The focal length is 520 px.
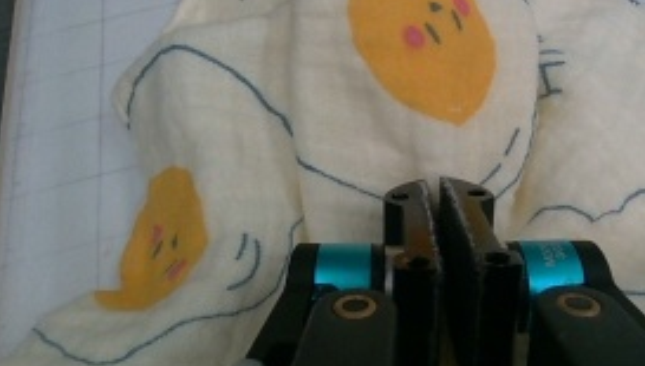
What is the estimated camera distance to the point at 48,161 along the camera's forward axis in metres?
0.148

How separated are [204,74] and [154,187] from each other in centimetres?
2.9

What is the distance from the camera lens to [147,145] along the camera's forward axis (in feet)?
0.432

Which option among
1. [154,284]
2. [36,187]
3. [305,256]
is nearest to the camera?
[305,256]

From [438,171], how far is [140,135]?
8.0cm

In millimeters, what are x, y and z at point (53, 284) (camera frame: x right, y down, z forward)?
(-63, 24, 128)

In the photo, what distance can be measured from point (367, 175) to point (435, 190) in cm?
1.4

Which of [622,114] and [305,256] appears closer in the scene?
[305,256]

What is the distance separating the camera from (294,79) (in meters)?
0.107

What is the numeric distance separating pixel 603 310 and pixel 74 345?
0.092 meters

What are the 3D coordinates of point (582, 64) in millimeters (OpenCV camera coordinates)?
(66, -30, 126)

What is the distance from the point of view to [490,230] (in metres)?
0.077

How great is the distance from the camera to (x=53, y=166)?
14.7 centimetres

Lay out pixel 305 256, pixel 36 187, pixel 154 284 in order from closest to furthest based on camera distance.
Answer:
1. pixel 305 256
2. pixel 154 284
3. pixel 36 187

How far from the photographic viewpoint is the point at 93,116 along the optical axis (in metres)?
0.153

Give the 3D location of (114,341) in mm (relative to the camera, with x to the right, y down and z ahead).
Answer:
(-38, 30, 99)

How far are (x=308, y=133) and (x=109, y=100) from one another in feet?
0.259

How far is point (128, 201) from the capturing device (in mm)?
137

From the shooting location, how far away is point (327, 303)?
2.70 inches

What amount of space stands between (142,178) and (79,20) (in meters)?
0.069

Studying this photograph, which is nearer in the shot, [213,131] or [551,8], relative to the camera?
[213,131]

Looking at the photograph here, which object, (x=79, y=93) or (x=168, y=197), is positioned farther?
(x=79, y=93)

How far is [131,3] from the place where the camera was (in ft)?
0.575
